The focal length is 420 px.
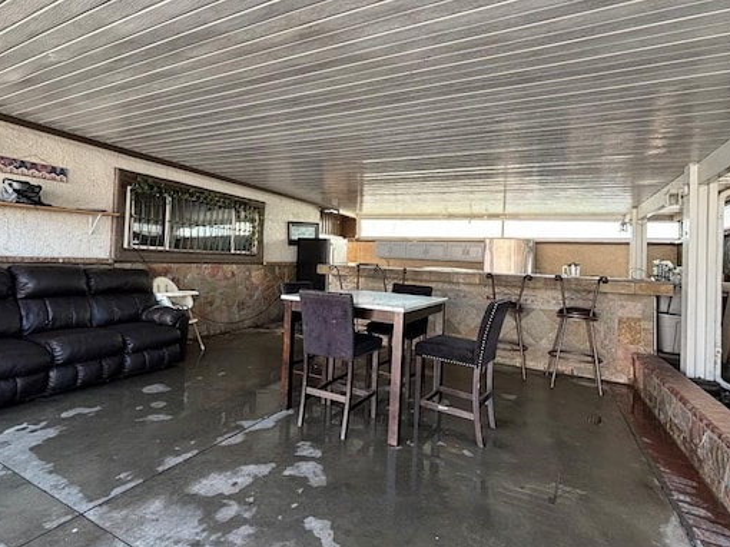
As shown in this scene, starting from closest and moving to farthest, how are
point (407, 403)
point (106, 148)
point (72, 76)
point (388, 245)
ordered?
point (72, 76)
point (407, 403)
point (106, 148)
point (388, 245)

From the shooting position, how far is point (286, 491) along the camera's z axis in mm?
2276

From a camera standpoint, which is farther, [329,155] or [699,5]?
[329,155]

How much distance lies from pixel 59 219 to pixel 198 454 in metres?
3.43

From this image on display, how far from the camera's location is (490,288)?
5.58 meters

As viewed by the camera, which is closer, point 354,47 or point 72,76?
point 354,47

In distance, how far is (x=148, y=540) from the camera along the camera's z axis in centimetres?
181

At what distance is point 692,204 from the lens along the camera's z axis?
14.2 ft

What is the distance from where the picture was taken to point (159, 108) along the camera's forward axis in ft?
11.6

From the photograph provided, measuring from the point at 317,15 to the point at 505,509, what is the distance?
2729 mm

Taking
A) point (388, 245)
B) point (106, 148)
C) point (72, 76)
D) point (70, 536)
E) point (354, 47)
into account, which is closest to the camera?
point (70, 536)

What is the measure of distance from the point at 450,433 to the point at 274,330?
4569mm

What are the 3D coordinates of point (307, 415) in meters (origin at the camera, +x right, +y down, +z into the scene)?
(-0.48, 1.15, 3.44)

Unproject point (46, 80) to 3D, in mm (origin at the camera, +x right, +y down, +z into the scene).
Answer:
(-2467, -1492, 3007)

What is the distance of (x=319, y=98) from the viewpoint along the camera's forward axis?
10.5ft

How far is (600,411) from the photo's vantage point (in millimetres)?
3950

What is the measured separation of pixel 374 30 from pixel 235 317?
18.6 feet

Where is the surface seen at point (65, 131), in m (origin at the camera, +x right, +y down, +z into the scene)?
(-3.33, -1.58, 4.35)

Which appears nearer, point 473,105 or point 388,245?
point 473,105

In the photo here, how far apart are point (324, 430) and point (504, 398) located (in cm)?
191

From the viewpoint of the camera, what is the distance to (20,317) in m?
3.65

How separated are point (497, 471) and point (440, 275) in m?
3.23

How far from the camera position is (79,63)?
8.87ft
